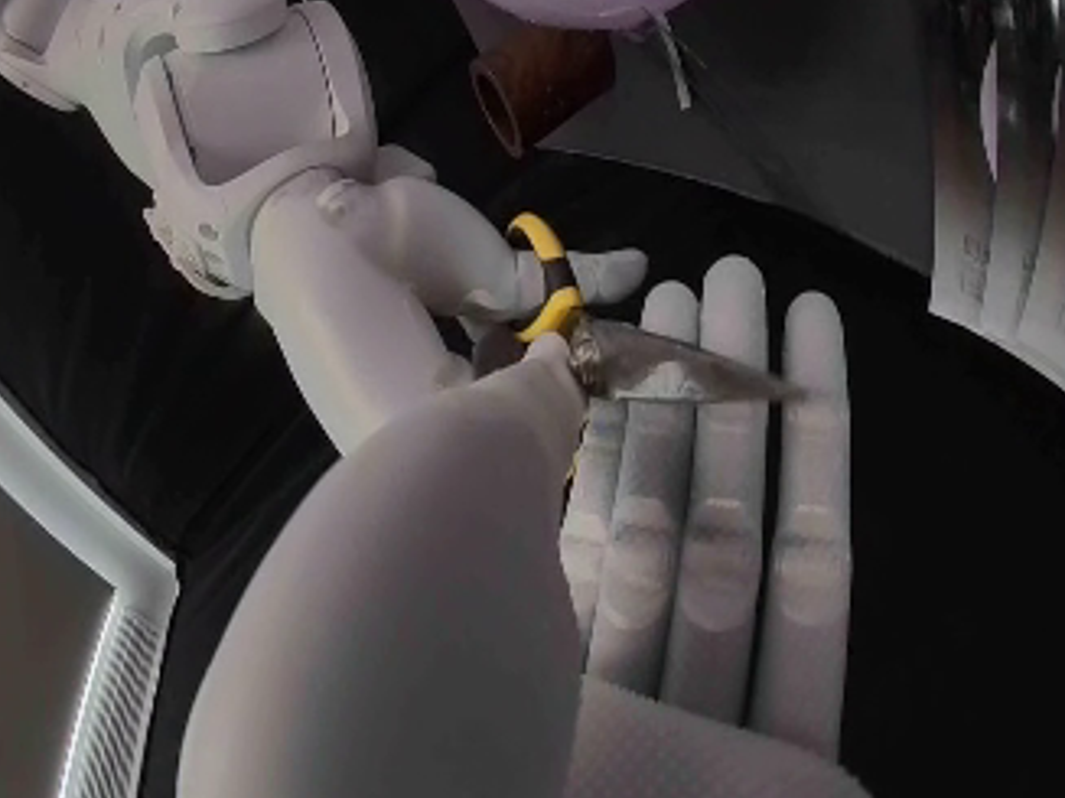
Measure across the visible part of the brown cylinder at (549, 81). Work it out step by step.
Actual size ≈ 7.5 cm
Opposite edges: (514, 34), (573, 112)
Apparent size = sqrt((573 - 514)^2 + (112 - 34)^2) = 98 px
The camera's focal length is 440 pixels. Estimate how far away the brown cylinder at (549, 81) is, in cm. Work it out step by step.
Distance from the camera = focal length * actual size / apparent size = 440 * 7.5 / 98 = 33.7 cm
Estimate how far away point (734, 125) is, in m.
0.244
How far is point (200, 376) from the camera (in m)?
1.172
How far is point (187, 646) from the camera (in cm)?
110.3
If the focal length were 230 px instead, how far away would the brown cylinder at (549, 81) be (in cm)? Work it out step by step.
Distance from the camera = focal length * actual size / apparent size = 230 * 7.5 / 98 = 17.6 cm
